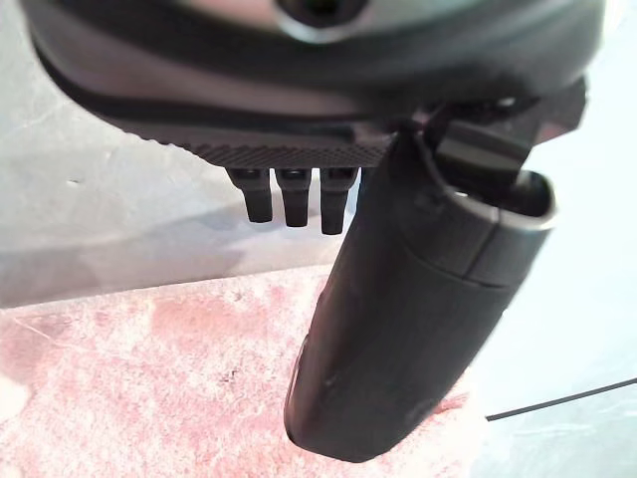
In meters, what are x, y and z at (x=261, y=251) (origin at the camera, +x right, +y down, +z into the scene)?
(-0.042, 0.002, 0.215)

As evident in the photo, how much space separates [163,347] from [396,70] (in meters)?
0.177

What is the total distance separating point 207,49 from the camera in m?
0.046

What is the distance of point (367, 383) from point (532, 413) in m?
0.324

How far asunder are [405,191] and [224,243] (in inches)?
7.02

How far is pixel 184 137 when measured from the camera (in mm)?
66

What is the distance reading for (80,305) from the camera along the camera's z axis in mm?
154

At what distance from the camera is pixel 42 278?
193mm

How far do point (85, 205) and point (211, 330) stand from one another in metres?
0.115

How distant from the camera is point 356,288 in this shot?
60 millimetres

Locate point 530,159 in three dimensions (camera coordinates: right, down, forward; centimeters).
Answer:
(16.7, -7.1, 23.9)

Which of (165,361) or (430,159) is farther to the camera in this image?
(165,361)

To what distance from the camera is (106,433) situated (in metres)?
0.157

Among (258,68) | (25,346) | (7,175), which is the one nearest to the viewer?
(258,68)

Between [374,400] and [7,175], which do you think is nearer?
[374,400]

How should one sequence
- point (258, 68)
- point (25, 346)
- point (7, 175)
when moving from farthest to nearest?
1. point (7, 175)
2. point (25, 346)
3. point (258, 68)

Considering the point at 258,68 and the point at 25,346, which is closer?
the point at 258,68

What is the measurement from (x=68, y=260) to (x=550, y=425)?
0.437m

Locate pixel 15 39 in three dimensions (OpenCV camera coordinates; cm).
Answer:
(-17.3, -11.9, 16.5)

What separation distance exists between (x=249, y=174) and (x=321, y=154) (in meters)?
0.079

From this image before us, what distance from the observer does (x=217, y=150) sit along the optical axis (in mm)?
85

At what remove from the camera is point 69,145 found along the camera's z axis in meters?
0.182

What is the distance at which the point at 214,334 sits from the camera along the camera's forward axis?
0.172 metres
